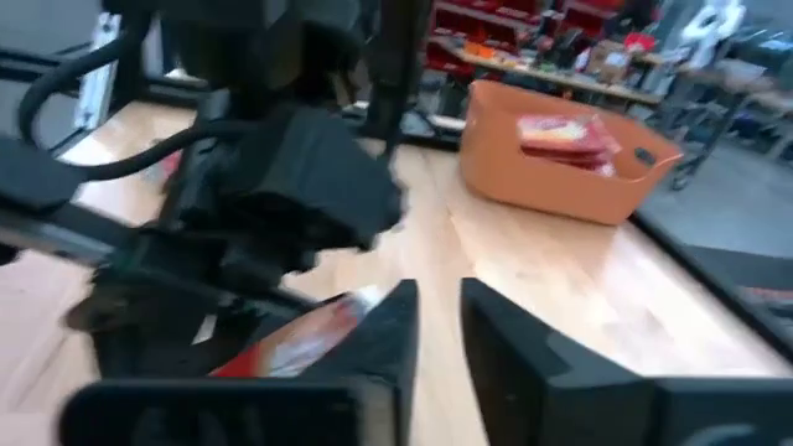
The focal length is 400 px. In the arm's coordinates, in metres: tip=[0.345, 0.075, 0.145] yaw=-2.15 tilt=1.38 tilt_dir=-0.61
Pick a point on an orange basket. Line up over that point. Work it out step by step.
Orange basket: pixel (522, 180)
Going straight down, the gripper lands: below the picture
Error right in the picture: about 0.166 m
Error up in the picture: about 0.375 m
Picture right, in the arm's axes = (cos(yaw), sin(yaw)) = (cos(-2.15), sin(-2.15)) = (-0.547, -0.837)
Picture up, in the arm's axes = (-sin(yaw), cos(yaw)) = (0.837, -0.547)
Move = error right * picture right + error up * picture up = 0.166 * (-0.547, -0.837) + 0.375 * (0.837, -0.547) = (0.223, -0.344) m
Goal = tip + move = (0.345, 0.075) + (0.223, -0.344) = (0.568, -0.269) m
Distance to move = sqrt(0.223^2 + (-0.344)^2) = 0.410 m
Already lined up (within 0.02 m)? 0.410 >= 0.02, so no
